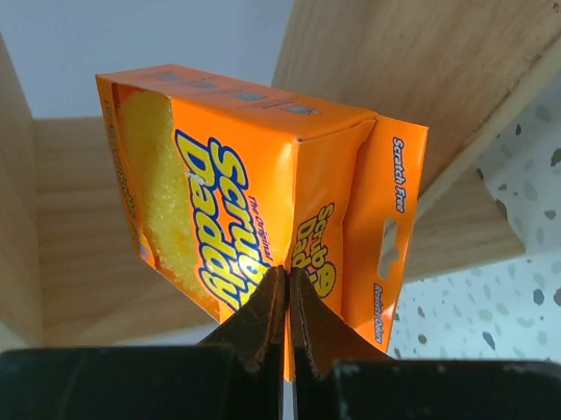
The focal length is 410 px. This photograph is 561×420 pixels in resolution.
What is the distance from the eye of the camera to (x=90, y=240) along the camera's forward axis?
293mm

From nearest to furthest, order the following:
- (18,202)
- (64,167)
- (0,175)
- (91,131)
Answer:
1. (0,175)
2. (18,202)
3. (64,167)
4. (91,131)

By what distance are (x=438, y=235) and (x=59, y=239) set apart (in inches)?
12.28

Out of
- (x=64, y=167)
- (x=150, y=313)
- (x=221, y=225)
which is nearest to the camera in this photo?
(x=221, y=225)

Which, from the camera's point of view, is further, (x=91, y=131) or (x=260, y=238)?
(x=91, y=131)

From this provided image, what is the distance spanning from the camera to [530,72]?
0.145 m

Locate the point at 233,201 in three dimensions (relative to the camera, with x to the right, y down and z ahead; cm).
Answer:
(-1.7, -0.3, 14.7)

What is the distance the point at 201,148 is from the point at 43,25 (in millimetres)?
475

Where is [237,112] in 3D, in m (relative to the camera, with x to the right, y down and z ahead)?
(-0.014, -0.032, 0.137)

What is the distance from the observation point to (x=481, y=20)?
0.527 ft

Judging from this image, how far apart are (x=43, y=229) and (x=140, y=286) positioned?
79 millimetres

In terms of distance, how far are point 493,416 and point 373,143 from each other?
0.394 ft

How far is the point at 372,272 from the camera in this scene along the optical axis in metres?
0.162

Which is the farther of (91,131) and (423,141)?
(91,131)

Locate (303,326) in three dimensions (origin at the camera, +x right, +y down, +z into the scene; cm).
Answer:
(0.5, 2.6, 9.1)

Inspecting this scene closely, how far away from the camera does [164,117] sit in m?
0.159

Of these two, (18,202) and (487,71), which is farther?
(18,202)

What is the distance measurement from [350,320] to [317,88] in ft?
0.597

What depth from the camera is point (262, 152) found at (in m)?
0.127

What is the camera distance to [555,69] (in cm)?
14.3

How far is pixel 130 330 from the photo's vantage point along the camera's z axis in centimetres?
26.9

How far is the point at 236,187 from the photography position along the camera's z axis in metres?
0.143

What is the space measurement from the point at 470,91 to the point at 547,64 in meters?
0.031
